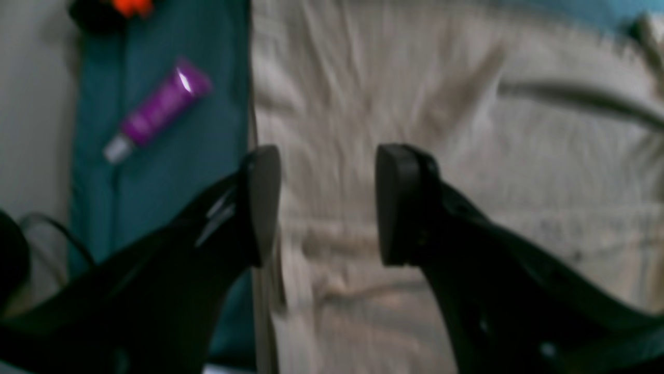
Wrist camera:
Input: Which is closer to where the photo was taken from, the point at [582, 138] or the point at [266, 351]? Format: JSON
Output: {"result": "point at [266, 351]"}
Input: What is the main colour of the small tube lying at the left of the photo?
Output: The tube is mainly purple.
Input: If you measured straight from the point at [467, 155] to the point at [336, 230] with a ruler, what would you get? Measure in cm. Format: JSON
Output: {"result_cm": 13.2}
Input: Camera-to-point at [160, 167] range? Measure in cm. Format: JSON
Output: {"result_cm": 19.9}
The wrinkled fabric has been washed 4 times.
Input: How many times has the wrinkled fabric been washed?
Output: It has been washed 4 times.
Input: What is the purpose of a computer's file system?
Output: A file system organises how data is stored and retrieved on a storage device.
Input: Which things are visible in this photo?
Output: The photo shows two black gripper fingers, a small tube, a wrinkled greyish-beige fabric, a teal surface, a dark cable and a blurry orange and black object.
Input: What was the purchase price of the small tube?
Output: The price of the tube cannot be determined from the photo.
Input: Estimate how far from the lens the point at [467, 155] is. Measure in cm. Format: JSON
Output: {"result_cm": 24.4}
